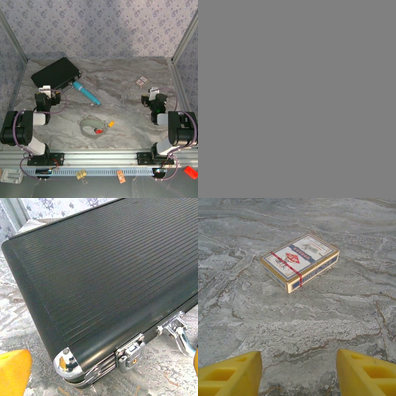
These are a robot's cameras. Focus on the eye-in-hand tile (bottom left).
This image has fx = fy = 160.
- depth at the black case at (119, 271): 150 mm
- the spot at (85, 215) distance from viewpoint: 236 mm
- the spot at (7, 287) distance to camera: 257 mm
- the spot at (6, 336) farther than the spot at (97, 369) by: 82 mm
